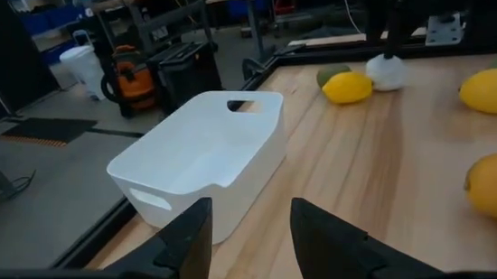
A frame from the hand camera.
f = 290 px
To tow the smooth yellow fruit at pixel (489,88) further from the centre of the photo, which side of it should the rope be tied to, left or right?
Right.

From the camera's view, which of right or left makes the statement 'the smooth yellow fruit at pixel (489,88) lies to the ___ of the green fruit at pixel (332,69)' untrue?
Left.

